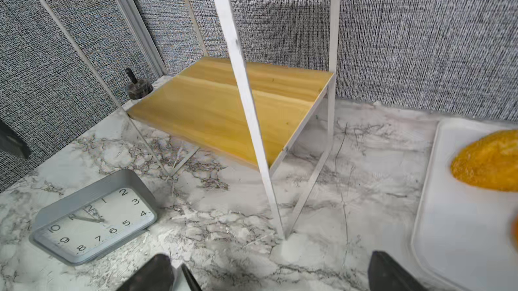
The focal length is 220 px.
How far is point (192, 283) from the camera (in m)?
0.226
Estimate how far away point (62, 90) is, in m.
0.665
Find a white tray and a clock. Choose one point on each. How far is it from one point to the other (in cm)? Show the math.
White tray: at (463, 251), depth ≈ 29.3 cm
Clock: at (80, 227), depth ≈ 34.7 cm
Gap in the image plane ≈ 55.9 cm
Depth gap = 34.7 − 29.3 = 5.4 cm
Distance = √(gap in the image plane² + depth gap²) = √(55.9² + 5.4²) = 56.2 cm
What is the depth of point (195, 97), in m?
0.369
